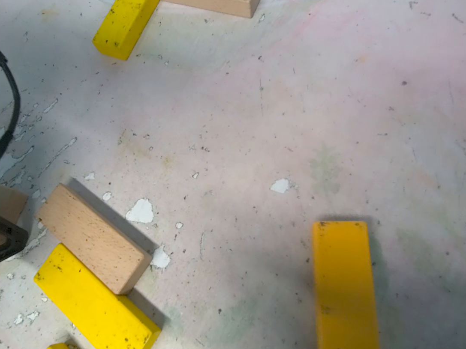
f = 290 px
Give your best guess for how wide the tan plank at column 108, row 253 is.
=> About 3.1 cm
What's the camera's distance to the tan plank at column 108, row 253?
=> About 19.3 cm
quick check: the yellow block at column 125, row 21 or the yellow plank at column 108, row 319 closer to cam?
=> The yellow plank
